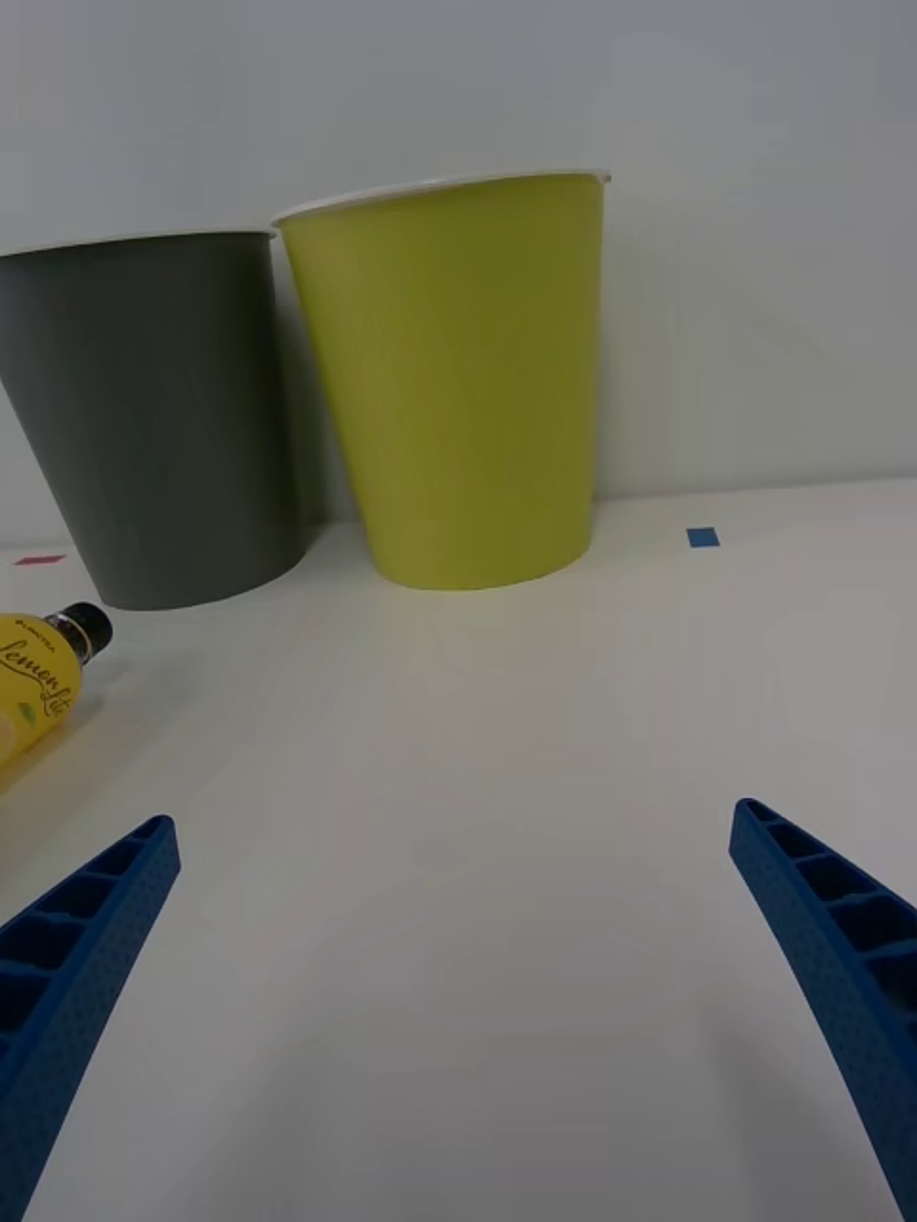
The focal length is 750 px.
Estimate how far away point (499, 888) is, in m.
0.248
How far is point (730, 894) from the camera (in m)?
0.233
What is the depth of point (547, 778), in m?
0.299
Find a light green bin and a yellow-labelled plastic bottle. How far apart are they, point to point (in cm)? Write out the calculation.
Light green bin: at (467, 382), depth ≈ 42.4 cm
Yellow-labelled plastic bottle: at (33, 692), depth ≈ 34.5 cm
Gap across the image ≈ 26.2 cm
Depth gap = 42.4 - 34.5 = 7.9 cm
Total distance = sqrt(gap across the image^2 + depth gap^2) = sqrt(26.2^2 + 7.9^2) = 27.4 cm
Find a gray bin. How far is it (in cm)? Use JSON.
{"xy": [170, 411], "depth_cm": 46.5}
